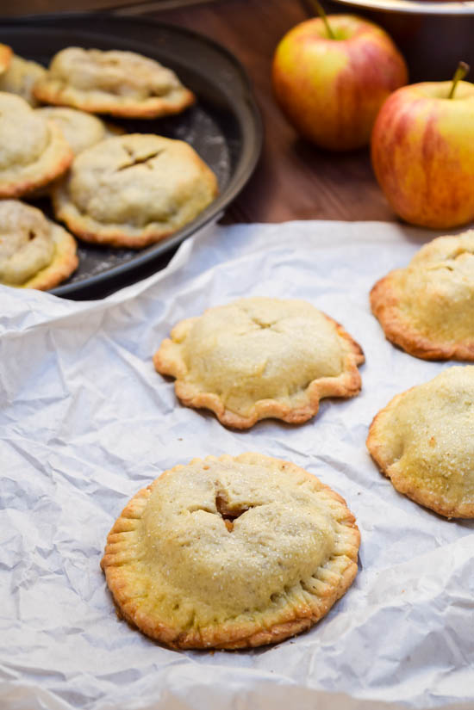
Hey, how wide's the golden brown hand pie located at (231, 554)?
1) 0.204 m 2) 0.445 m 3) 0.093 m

3)

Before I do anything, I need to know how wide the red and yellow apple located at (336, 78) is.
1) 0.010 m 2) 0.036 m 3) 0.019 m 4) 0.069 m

4)

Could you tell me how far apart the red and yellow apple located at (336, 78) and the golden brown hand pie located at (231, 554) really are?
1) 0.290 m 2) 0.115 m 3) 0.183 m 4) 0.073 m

1)

